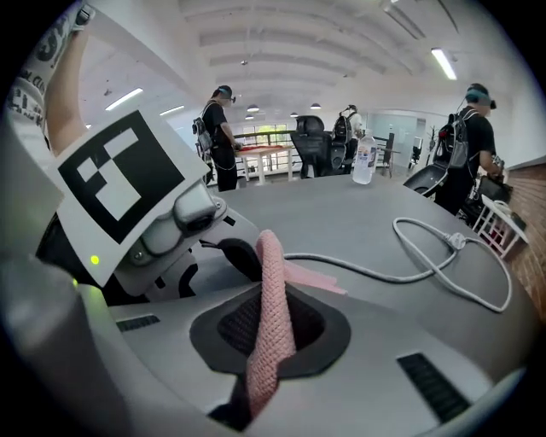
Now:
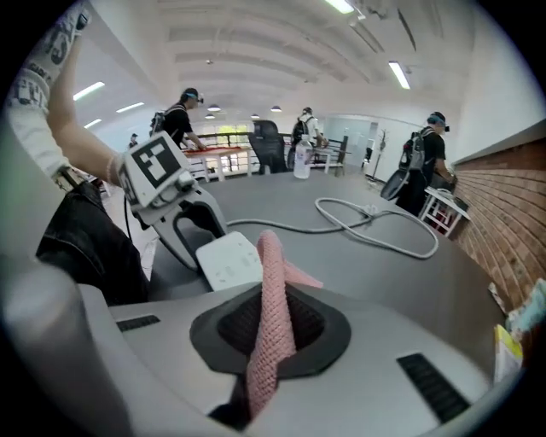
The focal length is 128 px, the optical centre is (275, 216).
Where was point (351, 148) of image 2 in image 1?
[397, 146]
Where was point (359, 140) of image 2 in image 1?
[405, 138]
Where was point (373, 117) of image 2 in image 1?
[419, 112]
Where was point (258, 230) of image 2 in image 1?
[324, 274]
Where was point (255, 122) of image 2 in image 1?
[298, 118]
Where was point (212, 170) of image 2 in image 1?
[253, 169]
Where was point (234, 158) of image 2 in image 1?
[274, 157]
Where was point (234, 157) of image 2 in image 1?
[274, 156]
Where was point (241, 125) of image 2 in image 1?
[280, 125]
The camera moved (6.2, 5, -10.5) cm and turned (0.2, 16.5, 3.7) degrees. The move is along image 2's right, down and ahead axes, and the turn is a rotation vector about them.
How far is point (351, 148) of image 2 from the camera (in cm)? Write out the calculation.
Same point in image 1: (397, 146)
Lens distortion: too large to triangulate
Depth ≈ 439.7 cm
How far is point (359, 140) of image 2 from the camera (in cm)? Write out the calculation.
Same point in image 1: (405, 138)
Lens distortion: too large to triangulate
Depth ≈ 403.4 cm
